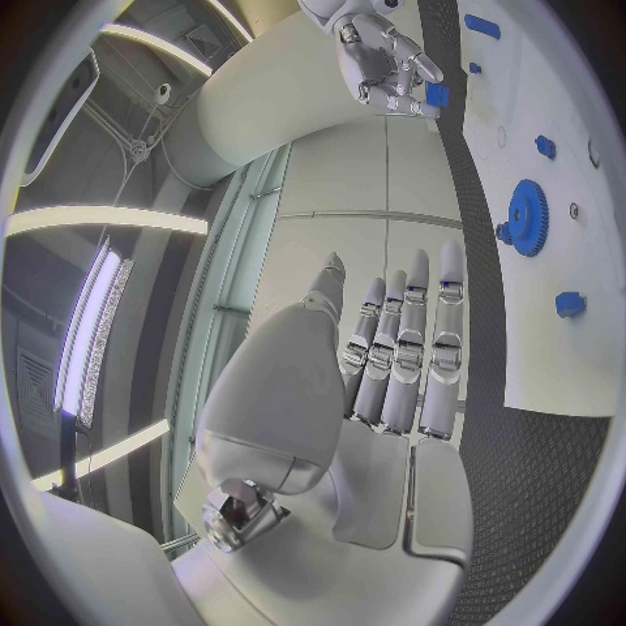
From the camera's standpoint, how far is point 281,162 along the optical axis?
78.36 inches

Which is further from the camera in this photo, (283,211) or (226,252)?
(226,252)

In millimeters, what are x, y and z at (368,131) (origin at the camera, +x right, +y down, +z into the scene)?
(426, -1221, 1122)

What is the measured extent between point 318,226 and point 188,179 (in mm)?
1606

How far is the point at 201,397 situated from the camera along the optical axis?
5.841ft

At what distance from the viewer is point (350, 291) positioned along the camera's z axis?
97.7 centimetres

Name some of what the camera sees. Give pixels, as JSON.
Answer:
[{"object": "blue gear", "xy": [526, 215]}]

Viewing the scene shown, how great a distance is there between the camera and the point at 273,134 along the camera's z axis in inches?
45.63

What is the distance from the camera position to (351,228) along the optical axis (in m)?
1.051

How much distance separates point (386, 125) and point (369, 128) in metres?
0.145

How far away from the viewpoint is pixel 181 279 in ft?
5.020

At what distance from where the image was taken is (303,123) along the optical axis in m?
1.078

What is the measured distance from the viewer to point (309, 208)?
1.194 m

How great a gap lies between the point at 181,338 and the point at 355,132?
2.223 metres

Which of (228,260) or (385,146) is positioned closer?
(385,146)

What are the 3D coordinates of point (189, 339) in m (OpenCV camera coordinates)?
(-1.380, 0.207, 1.627)

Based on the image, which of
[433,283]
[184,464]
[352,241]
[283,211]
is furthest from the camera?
[184,464]

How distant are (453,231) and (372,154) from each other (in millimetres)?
734
